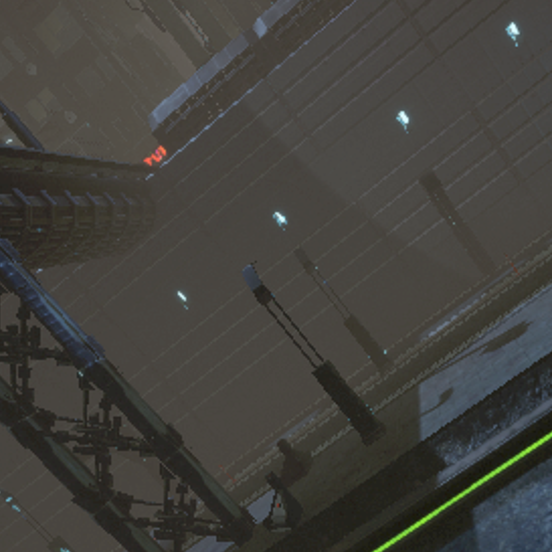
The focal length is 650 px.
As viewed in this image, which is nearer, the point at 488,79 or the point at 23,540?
the point at 488,79

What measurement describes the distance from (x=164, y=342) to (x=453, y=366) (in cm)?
1646

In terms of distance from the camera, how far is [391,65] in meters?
27.5

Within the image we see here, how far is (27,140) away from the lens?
2307 centimetres

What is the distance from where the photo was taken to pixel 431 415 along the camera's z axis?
15220mm

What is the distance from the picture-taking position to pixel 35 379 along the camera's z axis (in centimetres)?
3216

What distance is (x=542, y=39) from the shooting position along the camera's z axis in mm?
26195

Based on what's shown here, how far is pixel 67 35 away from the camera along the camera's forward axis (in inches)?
1659

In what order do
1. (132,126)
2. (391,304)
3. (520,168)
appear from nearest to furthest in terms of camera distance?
(520,168)
(391,304)
(132,126)

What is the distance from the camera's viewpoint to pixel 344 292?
1139 inches

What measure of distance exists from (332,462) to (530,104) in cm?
1729

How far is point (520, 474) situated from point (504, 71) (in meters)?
19.8

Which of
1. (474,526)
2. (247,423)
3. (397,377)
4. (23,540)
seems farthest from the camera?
(23,540)

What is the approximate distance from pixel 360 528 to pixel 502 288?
12.6m

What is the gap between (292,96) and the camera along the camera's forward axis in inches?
1116

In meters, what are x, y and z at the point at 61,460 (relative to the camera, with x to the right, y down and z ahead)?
(-5.44, 4.92, 17.82)

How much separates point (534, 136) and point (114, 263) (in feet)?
61.8

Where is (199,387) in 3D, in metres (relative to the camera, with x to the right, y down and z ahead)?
(-3.34, 5.25, 30.59)

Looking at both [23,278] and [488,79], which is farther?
[488,79]

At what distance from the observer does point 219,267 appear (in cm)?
3000

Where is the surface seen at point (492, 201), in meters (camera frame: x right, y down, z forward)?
(9.21, -3.14, 26.99)

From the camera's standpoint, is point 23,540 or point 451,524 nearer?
point 451,524

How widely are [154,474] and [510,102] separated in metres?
22.7
